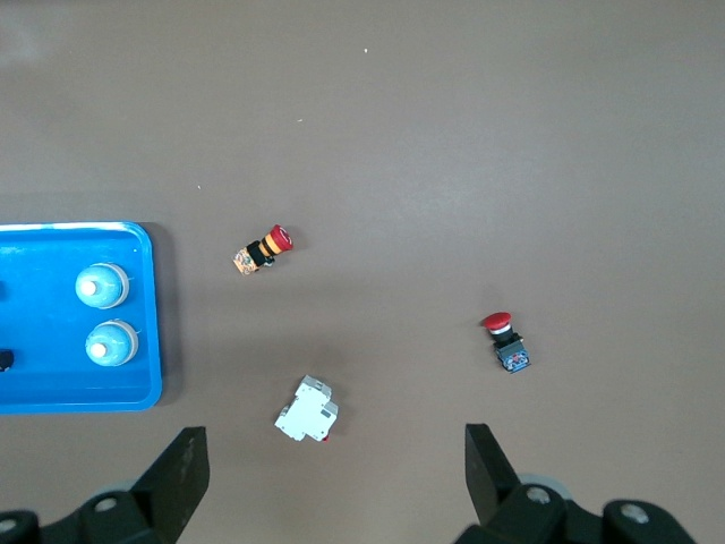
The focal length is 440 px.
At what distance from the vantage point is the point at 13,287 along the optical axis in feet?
2.052

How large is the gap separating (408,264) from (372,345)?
125mm

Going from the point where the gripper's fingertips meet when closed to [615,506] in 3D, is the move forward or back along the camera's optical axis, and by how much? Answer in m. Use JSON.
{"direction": "back", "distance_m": 0.064}

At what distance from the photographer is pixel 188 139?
60.1 centimetres

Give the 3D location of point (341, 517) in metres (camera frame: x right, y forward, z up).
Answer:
(-0.035, 0.650, -0.363)

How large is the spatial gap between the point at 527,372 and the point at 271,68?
1.807 ft

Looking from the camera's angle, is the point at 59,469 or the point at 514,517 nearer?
the point at 514,517

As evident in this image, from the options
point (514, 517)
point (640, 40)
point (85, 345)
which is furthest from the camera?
point (85, 345)

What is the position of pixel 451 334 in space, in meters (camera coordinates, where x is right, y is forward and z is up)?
(0.122, 0.619, -0.086)

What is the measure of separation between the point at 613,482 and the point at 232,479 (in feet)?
1.837

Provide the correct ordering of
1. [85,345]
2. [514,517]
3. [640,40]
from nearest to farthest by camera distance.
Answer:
1. [514,517]
2. [640,40]
3. [85,345]

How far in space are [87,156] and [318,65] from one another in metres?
0.346

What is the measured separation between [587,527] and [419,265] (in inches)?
20.34

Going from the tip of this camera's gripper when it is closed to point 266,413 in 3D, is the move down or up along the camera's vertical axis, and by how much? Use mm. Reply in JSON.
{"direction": "down", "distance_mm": 143}

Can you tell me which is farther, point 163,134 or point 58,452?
point 58,452

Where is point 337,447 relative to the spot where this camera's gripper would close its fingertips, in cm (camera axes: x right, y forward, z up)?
(-3.0, 47.6, -19.4)

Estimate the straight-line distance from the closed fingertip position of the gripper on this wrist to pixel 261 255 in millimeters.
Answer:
450

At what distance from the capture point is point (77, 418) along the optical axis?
25.34 inches

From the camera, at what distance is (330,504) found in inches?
25.52

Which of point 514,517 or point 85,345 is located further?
point 85,345

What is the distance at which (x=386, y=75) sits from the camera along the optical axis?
0.587m

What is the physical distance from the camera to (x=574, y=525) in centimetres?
9.9

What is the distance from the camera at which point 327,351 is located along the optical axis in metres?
0.626

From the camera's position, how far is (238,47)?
0.588 meters

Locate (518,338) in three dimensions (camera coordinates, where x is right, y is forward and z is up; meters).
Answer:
(0.207, 0.590, -0.087)

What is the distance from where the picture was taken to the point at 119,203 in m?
0.612

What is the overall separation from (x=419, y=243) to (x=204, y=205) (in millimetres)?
304
